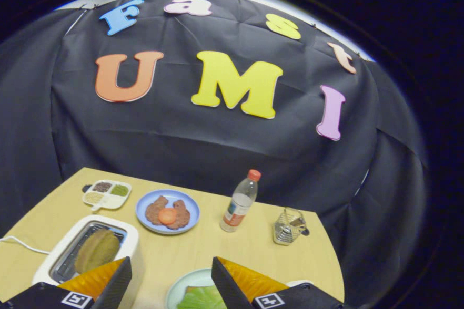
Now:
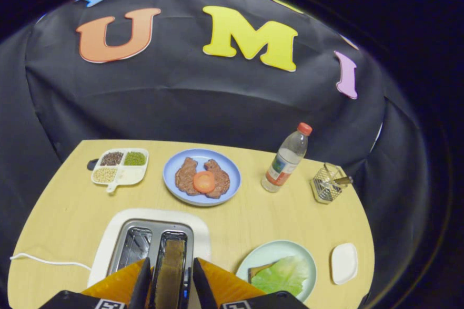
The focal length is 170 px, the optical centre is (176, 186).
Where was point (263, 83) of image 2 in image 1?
[241, 132]
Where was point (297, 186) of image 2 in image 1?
[256, 228]
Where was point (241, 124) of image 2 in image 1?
[218, 171]
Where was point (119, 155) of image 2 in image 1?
[108, 185]
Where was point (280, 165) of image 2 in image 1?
[232, 207]
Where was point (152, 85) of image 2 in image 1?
[147, 131]
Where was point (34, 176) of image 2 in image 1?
[37, 186]
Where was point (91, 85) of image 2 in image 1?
[100, 122]
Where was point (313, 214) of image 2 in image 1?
[267, 253]
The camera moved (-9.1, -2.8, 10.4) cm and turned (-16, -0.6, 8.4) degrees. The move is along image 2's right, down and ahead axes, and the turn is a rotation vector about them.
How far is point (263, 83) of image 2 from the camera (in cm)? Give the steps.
Match in image 1: (241, 132)
Lens distortion: too large to triangulate
Depth ≈ 44.8 cm
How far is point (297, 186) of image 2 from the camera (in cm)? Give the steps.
Match in image 1: (256, 228)
Lens distortion: too large to triangulate
Depth ≈ 44.7 cm
